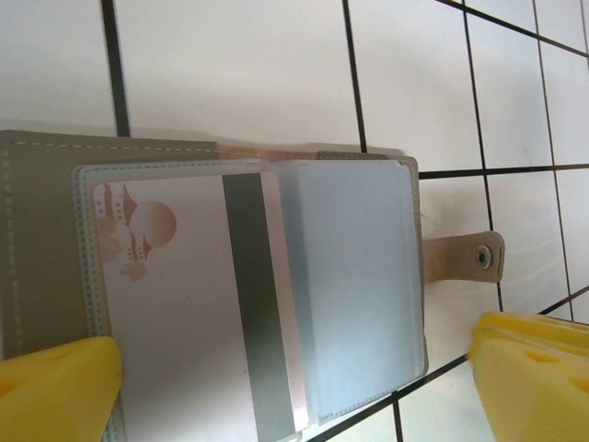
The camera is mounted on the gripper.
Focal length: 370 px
Operator: Checking alignment with the darker strip near column 244, row 193: does the arm go left or right? Reply in plain English.
Robot: From the hand's current position, the darker strip near column 244, row 193 is to the left.
Operator: Suppose you drive the end effector forward by 81mm. Would you still come up short of the darker strip near column 244, row 193? (yes/no)
Robot: No
